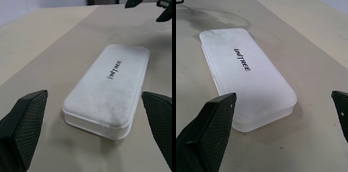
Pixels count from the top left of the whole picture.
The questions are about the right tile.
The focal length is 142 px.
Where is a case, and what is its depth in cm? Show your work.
Location: (248, 76)
Opposite edges: (215, 86), (271, 62)
Size in the image = √((271 − 215)² + (86 − 62)²) = 61 px
Real size ≈ 8.5 cm
Depth = focal length × real size / size in the image = 142 × 8.5 / 61 = 19.8 cm
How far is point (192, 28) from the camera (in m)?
0.286
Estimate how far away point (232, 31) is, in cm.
26.2
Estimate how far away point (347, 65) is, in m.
0.306
